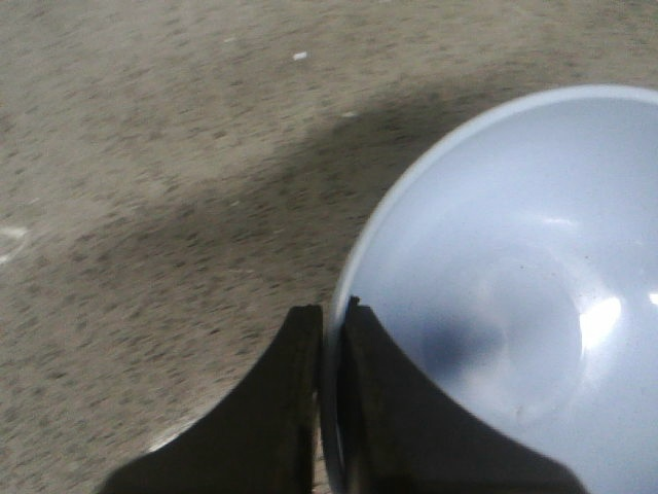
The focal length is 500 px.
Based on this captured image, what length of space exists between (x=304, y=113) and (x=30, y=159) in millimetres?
121

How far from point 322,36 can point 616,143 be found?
0.14m

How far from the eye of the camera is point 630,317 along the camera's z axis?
16.2cm

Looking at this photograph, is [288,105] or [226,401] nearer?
[226,401]

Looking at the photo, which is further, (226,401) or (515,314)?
(515,314)

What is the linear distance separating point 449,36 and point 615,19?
0.280 ft

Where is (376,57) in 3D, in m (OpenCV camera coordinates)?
(0.022, -0.079, 0.238)

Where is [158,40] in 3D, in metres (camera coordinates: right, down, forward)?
(-0.077, -0.083, 0.229)

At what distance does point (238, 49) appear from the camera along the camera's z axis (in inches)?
9.15

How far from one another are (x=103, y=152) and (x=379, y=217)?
157mm

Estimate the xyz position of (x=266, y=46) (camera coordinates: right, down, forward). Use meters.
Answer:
(-0.029, -0.082, 0.234)

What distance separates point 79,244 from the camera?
219 mm

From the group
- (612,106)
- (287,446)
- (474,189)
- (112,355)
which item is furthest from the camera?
(112,355)

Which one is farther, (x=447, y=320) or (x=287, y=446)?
(x=447, y=320)

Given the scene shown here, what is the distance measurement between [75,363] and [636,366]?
0.21 m

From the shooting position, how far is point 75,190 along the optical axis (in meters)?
0.22

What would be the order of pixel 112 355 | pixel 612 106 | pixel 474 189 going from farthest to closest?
pixel 112 355 > pixel 474 189 > pixel 612 106

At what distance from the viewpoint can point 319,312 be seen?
11.6 cm

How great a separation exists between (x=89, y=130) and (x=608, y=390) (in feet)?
0.73

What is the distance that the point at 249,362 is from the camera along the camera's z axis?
0.22 m

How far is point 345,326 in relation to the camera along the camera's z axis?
108 mm

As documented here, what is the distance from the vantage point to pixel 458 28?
24.3 centimetres

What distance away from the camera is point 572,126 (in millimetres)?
132
